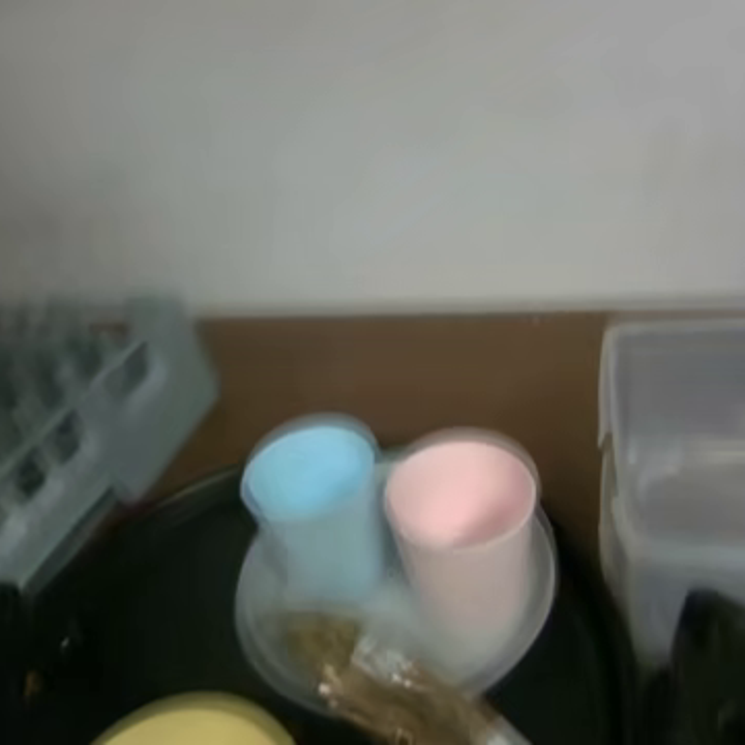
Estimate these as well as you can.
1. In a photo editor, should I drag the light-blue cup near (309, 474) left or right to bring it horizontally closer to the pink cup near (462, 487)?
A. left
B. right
B
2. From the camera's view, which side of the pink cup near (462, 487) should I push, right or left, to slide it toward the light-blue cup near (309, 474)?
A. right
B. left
A
